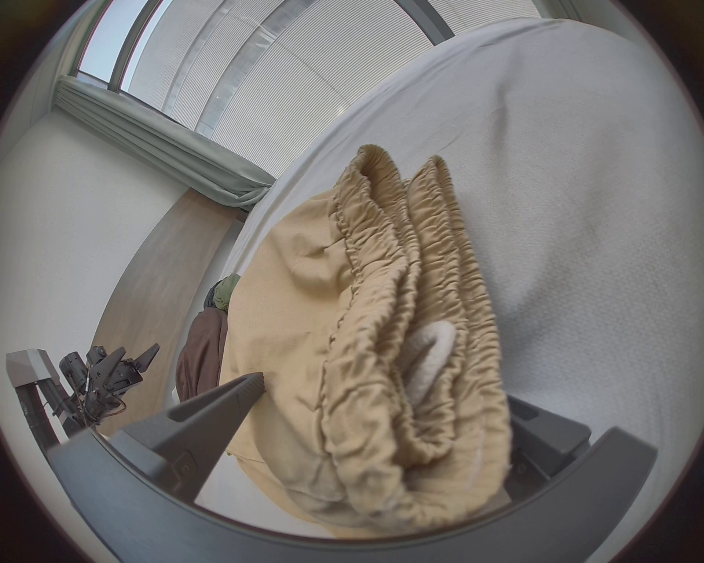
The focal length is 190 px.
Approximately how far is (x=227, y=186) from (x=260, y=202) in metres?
0.255

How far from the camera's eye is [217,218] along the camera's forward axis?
3.401 ft

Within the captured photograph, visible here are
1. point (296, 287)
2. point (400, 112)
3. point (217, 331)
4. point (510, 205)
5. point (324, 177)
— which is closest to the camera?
point (510, 205)

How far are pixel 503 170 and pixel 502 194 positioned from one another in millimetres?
19

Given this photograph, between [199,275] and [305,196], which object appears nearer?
[305,196]

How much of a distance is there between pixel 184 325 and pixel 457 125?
1114 millimetres

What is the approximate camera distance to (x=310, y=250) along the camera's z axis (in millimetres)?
113

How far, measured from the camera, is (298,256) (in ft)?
0.392

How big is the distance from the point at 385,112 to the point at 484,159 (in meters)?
0.286

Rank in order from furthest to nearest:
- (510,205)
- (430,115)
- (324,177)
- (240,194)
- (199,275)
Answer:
(240,194) > (199,275) > (324,177) > (430,115) > (510,205)

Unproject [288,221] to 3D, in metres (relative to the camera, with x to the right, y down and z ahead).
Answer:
(-0.053, -0.051, 0.151)

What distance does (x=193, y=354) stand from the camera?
359mm

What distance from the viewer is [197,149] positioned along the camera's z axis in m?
0.782

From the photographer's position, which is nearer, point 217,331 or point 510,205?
point 510,205

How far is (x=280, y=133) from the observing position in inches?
36.26

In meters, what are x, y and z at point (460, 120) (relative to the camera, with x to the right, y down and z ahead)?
(0.096, -0.142, 0.121)

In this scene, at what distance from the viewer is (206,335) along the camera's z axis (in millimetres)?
368

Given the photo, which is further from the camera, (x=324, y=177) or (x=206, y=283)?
(x=206, y=283)

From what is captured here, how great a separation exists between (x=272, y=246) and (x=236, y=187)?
4.087ft

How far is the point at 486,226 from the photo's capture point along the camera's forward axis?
0.080 metres

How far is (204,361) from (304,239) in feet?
1.322

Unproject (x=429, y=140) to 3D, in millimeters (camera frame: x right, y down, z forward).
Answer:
(70, -128, 140)

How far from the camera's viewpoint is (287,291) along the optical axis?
0.391ft
